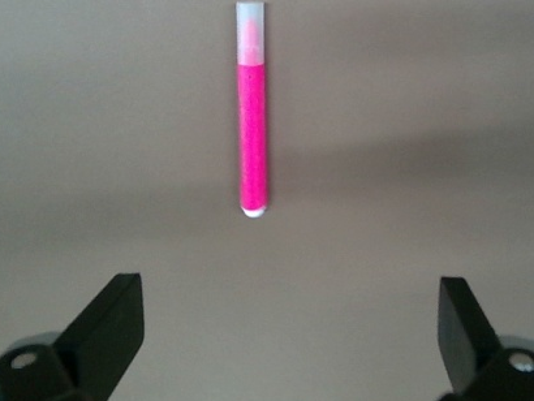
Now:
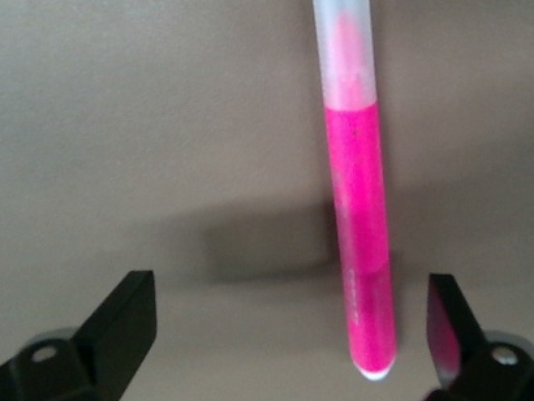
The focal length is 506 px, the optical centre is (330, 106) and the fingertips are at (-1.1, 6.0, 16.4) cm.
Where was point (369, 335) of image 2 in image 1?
[250, 185]
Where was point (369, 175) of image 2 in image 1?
[256, 100]
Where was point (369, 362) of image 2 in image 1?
[249, 203]
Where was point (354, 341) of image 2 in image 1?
[243, 193]
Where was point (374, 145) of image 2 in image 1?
[260, 86]
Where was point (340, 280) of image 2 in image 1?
[239, 159]
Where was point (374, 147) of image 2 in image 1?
[260, 88]
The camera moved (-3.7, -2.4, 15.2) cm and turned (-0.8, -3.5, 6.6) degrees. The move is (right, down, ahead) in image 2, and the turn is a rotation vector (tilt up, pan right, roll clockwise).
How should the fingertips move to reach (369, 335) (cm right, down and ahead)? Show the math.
Same point in image 1: (250, 185)
Lens distortion: small
Without the rotation = (250, 185) rotated by (0.8, 3.5, -6.6) degrees = (291, 184)
Parallax in y = 184 - 335 = -151 px
Pixels from centre = 184 - 106 = 78 px
Depth = (focal length * move down - pixels from centre * move ahead) / parallax = (506 * (-2.4) - 78 * 15.2) / (-151) = (-1214.4 - 1185.6) / (-151) = -2400 / (-151) = 15.9 cm
Right of the camera = (x - centre x) * depth / focal length = (369 - 330) * 15.9 / 506 = 1.2 cm
Down from the camera = (y - centre y) * depth / focal length = (335 - 106) * 15.9 / 506 = 7.2 cm
Offset = (right, down, depth) - fingertips = (1.2, 7.2, 15.9) - (-1.1, 6.0, 16.4) = (2.3, 1.2, -0.5) cm
Would closing now pinch that exact spot? maybe
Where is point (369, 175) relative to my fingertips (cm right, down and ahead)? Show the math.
Same point in image 1: (256, 100)
Lens distortion: small
Without the rotation = (256, 100) rotated by (0.8, 3.5, -6.6) degrees = (287, 100)
Parallax in x = 287 - 369 = -82 px
Pixels from centre = 287 - 330 = -43 px
Depth = (focal length * move right - pixels from centre * move ahead) / parallax = (506 * (-3.7) - (-43) * 15.2) / (-82) = (-1872.2 - (-653.6)) / (-82) = -1218.6 / (-82) = 14.9 cm
Right of the camera = (x - centre x) * depth / focal length = (369 - 330) * 14.9 / 506 = 1.1 cm
Down from the camera = (y - centre y) * depth / focal length = (175 - 106) * 14.9 / 506 = 2.0 cm
Offset = (right, down, depth) - fingertips = (1.1, 2.0, 14.9) - (-1.1, 6.0, 16.4) = (2.2, -4.0, -1.5) cm
Would closing now pinch that exact spot? no
